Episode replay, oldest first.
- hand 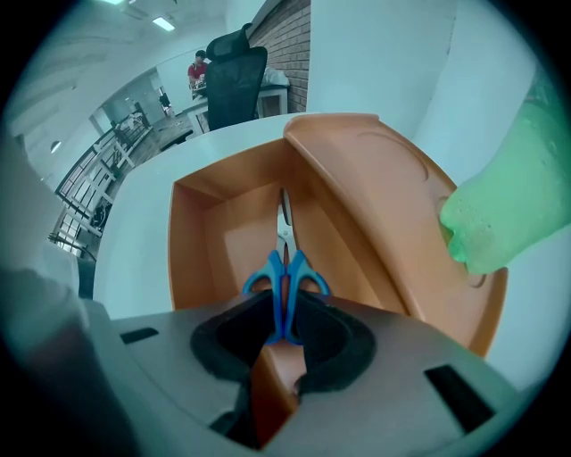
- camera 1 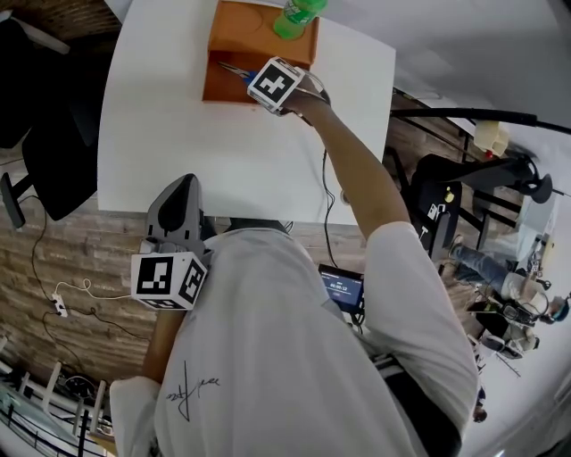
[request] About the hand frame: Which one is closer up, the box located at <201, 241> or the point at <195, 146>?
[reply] the box located at <201, 241>
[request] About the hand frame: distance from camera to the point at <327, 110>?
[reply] 30.3 cm
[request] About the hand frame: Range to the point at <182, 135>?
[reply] 64.0 cm
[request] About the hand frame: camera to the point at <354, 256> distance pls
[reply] 11.3 cm
